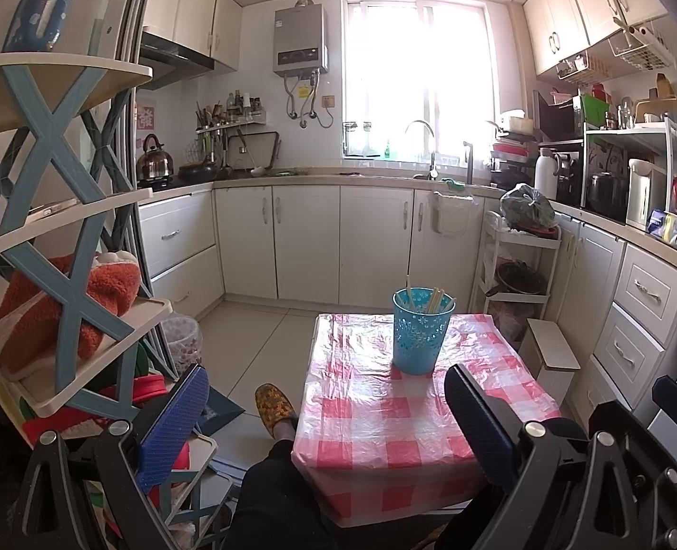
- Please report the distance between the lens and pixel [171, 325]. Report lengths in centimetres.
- The camera is 107.2 centimetres from pixel [171, 325].
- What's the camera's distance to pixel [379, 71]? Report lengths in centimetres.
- 166.0 centimetres or so.
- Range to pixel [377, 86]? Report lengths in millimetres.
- Close to 1705 millimetres.
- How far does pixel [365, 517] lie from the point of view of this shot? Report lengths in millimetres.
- It's roughly 374 millimetres from the lens.
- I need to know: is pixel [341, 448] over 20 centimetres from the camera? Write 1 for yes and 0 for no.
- 1
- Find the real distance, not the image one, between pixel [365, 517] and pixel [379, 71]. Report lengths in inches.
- Close to 88.5 inches.
